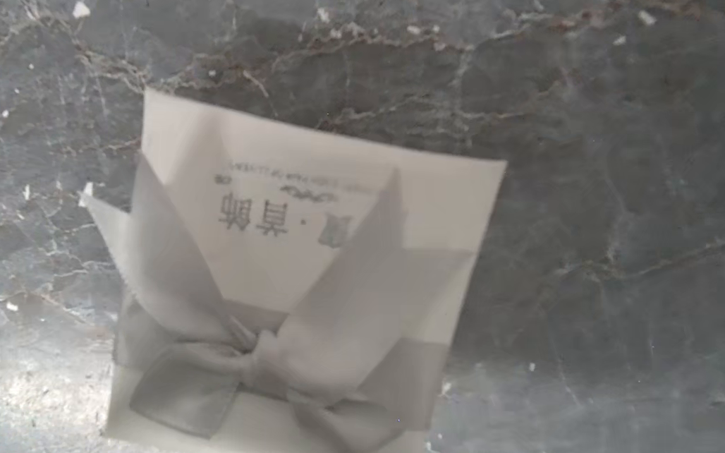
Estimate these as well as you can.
Depth difference? the spot at pixel [647, 216] vs. the spot at pixel [48, 390]. 1.1 inches
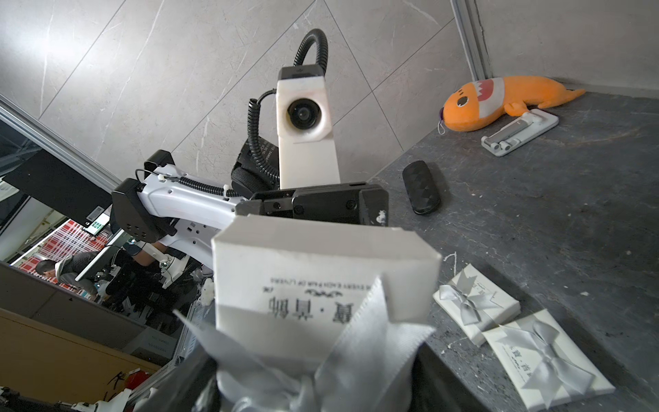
Depth difference? the spot at pixel [452, 170] vs. the spot at pixel [122, 203]. 8.5 inches
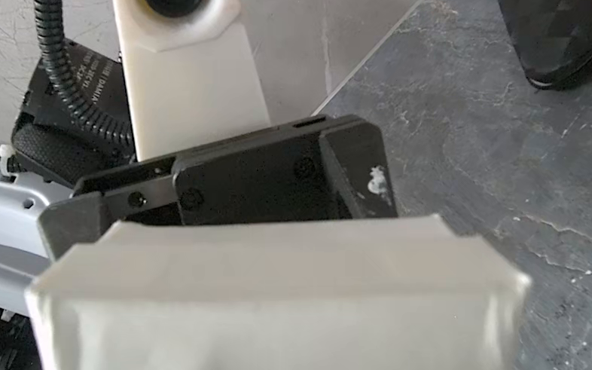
Depth difference? the spot at pixel [523, 76] vs. the spot at pixel [67, 279]. 13.4 inches
